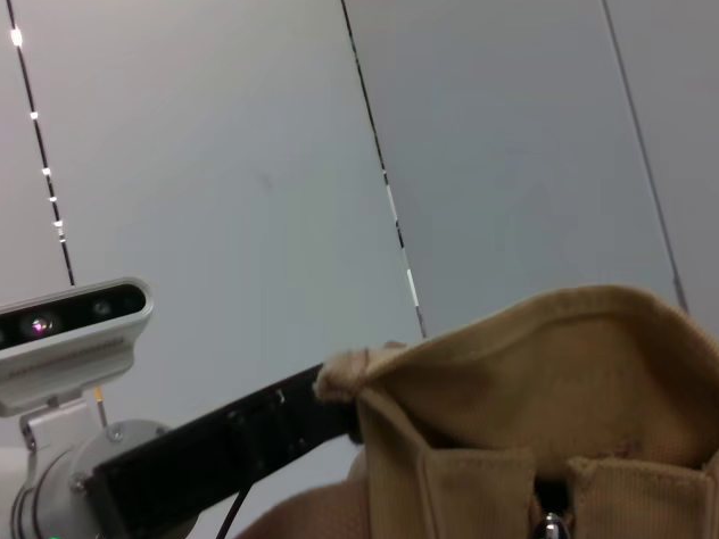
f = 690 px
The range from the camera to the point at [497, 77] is 0.70 m.
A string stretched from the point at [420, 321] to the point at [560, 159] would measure 0.31 m.
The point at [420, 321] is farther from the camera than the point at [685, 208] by 0.34 m.
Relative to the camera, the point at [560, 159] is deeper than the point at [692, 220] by 0.10 m.
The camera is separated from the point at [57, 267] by 0.72 m.
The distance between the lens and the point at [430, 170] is 0.81 m.
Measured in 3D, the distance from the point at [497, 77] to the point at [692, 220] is 0.25 m.
